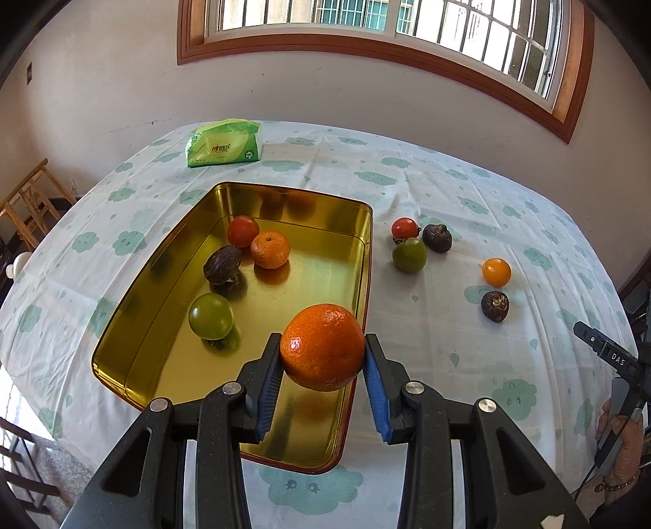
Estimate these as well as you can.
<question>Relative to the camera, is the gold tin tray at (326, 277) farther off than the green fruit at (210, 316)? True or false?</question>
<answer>True.</answer>
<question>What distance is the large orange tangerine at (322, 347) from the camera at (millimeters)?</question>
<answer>94 millimeters.</answer>
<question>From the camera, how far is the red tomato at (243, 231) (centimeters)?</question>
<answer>23.9 centimeters.</answer>
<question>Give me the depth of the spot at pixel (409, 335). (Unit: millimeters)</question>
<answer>207 millimeters.</answer>
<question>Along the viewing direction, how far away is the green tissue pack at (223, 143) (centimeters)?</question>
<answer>36.0 centimeters.</answer>
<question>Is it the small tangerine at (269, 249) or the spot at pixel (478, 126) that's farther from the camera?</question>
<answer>The spot at pixel (478, 126).</answer>
